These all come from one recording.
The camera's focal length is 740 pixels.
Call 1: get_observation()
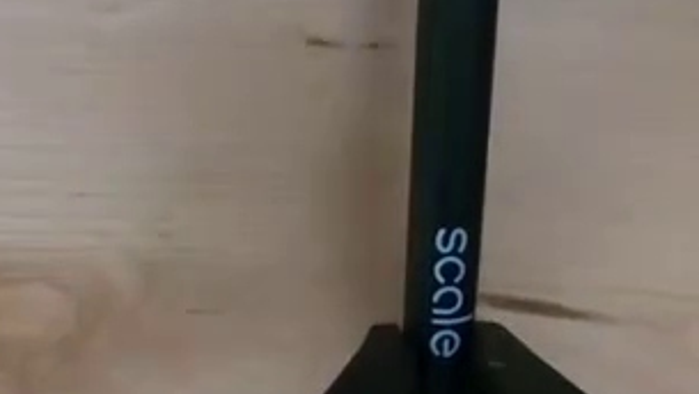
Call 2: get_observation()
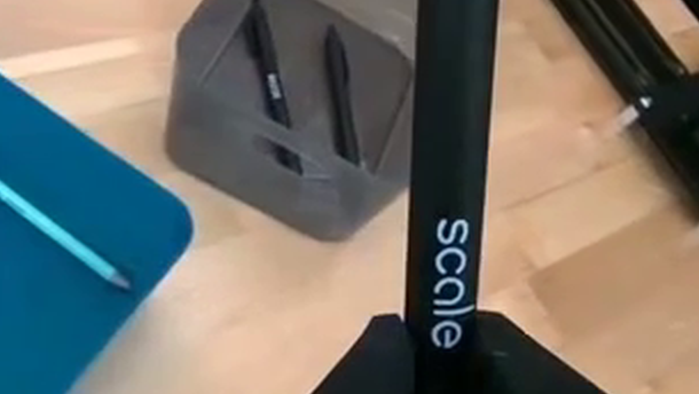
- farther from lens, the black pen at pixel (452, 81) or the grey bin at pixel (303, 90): The grey bin
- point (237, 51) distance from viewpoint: 47.7 cm
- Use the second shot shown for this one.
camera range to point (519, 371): 8.1 cm
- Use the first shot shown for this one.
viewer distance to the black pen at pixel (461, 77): 8.9 cm
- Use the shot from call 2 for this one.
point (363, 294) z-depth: 42.6 cm
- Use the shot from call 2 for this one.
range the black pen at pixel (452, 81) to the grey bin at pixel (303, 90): 39.8 cm
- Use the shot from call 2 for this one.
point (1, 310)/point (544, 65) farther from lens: Point (544, 65)
